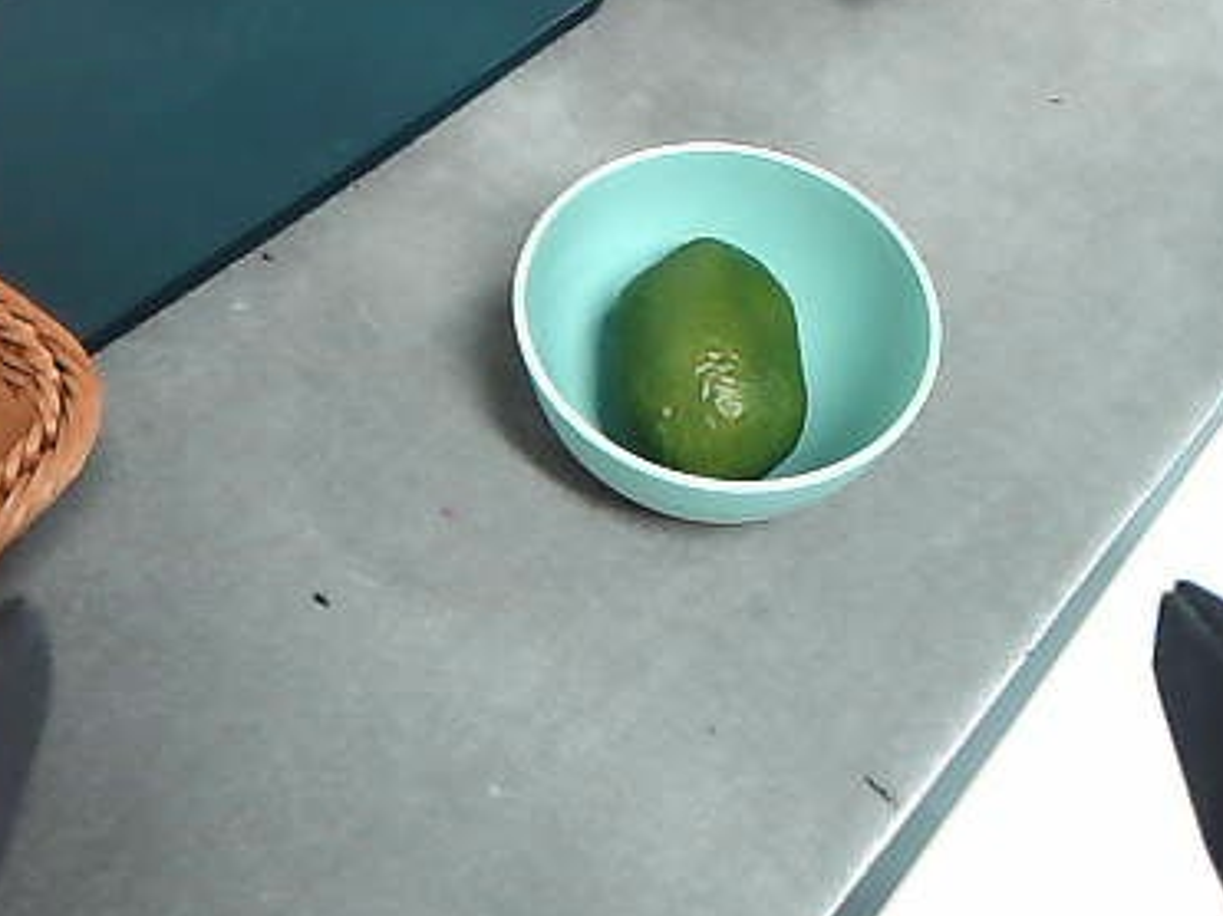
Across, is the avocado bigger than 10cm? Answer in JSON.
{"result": false}
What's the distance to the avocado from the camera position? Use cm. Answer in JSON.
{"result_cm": 42.0}
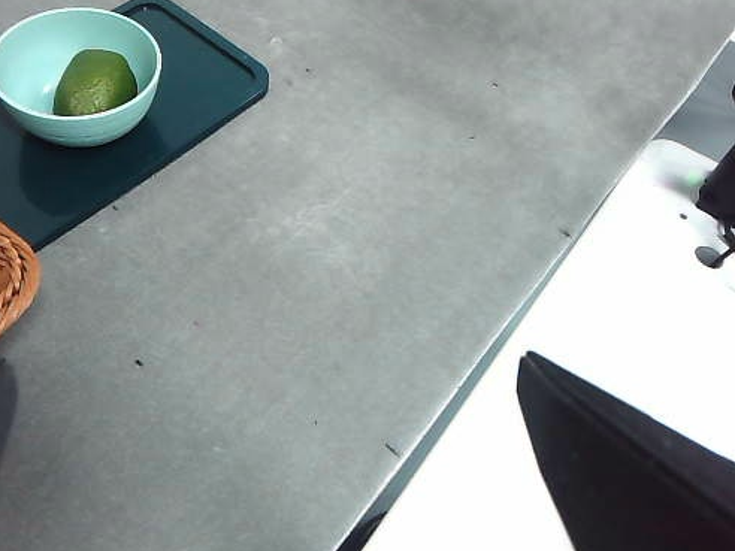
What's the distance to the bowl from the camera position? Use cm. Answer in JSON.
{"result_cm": 51.7}
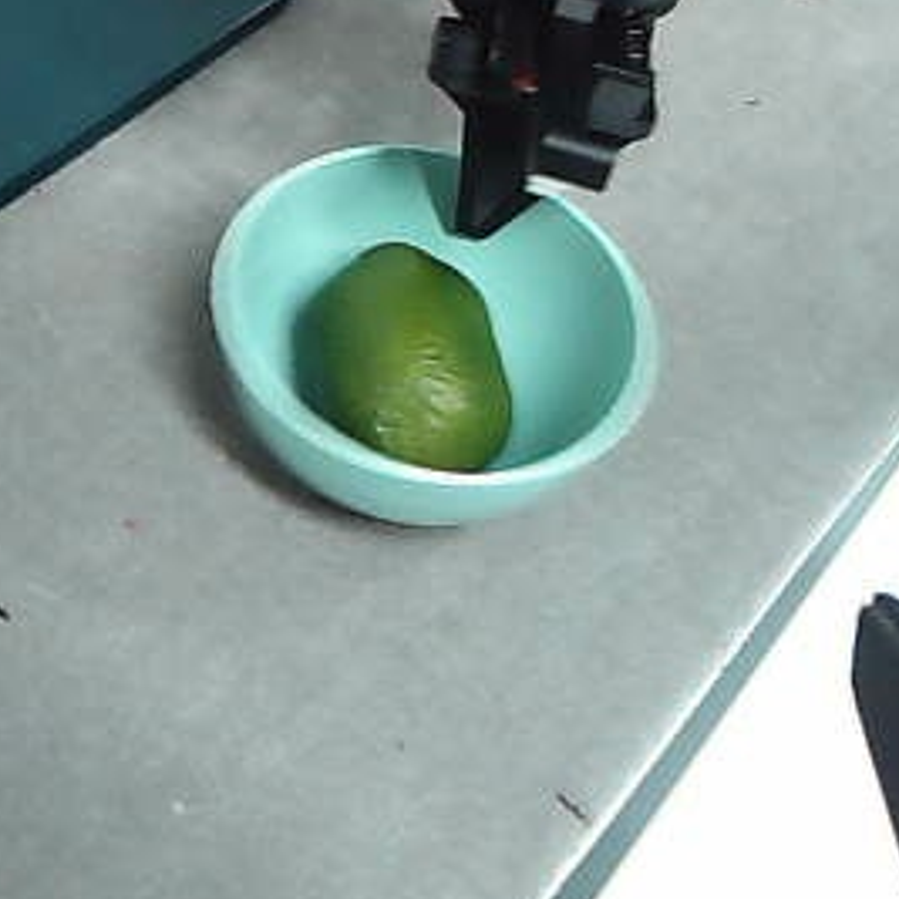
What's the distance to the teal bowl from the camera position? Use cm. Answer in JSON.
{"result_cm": 40.8}
